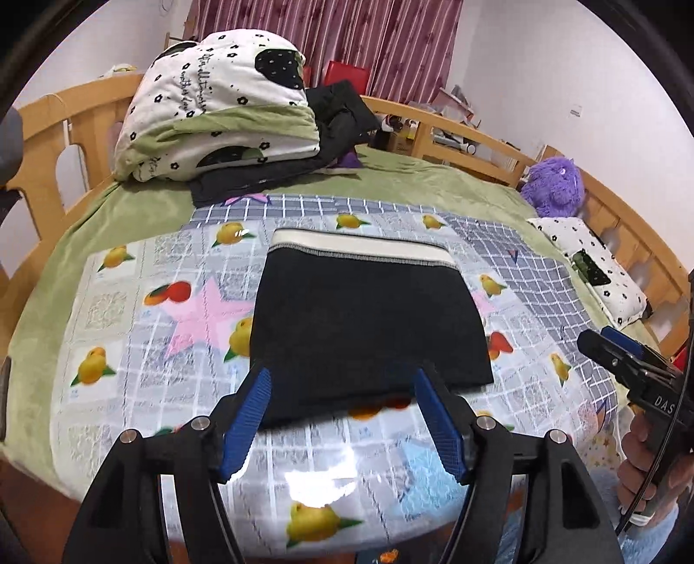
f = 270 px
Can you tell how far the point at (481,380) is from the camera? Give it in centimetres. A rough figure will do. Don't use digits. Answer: Thirty-two centimetres
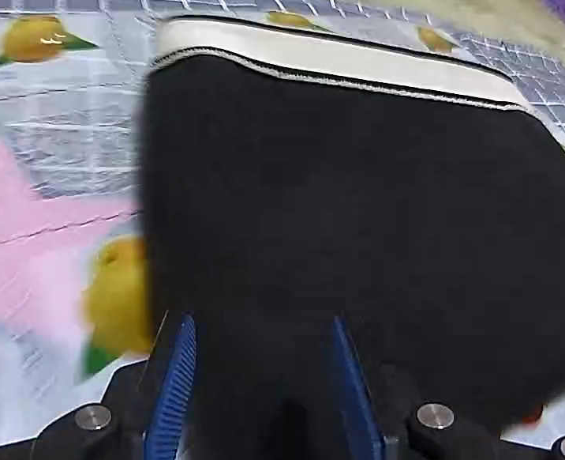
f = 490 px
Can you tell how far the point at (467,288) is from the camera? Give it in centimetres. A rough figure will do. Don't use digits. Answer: Twenty-two centimetres
